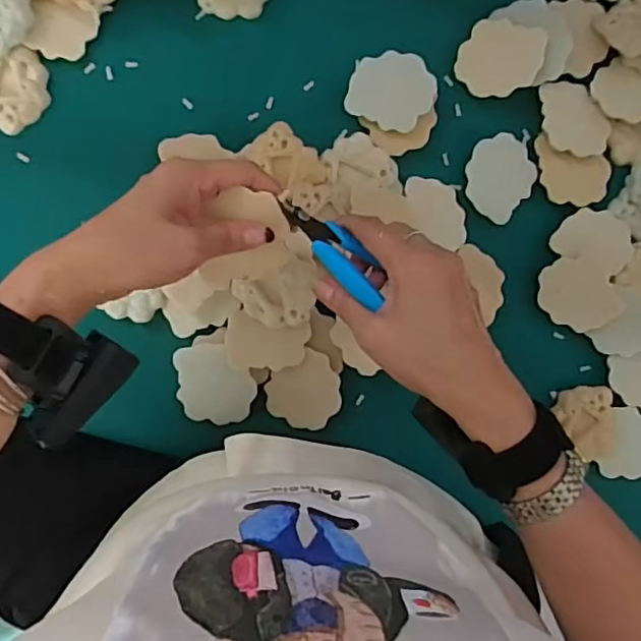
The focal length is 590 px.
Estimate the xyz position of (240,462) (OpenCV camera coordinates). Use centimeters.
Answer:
(-5.2, 9.2, 38.4)

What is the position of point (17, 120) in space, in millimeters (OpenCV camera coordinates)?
(-223, -147, 437)

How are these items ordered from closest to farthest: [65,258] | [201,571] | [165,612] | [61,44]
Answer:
[165,612], [201,571], [65,258], [61,44]

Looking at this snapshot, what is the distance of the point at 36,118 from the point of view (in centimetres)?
44.2

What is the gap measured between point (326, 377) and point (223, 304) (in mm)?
96

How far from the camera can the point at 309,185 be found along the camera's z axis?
17.35 inches

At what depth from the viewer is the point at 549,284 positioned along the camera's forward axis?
0.480 metres

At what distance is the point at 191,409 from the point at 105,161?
201 mm

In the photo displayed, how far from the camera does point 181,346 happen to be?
1.480ft

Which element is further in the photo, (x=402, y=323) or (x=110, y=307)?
(x=110, y=307)

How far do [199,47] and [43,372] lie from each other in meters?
0.285

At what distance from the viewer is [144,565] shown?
21.9 centimetres

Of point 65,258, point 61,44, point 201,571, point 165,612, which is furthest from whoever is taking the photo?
point 61,44

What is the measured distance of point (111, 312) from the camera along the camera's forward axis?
448 mm

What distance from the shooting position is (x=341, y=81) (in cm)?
46.6

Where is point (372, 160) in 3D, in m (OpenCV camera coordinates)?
(0.040, -0.123, 0.456)

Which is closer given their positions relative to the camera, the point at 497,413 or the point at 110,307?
the point at 497,413

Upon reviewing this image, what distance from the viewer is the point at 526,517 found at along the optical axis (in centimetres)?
31.7

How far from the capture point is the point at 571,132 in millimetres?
465

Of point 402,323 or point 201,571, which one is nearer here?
point 201,571

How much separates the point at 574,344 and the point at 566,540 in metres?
0.214

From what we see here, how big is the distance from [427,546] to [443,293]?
0.425ft

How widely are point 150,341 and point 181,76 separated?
20.3 cm
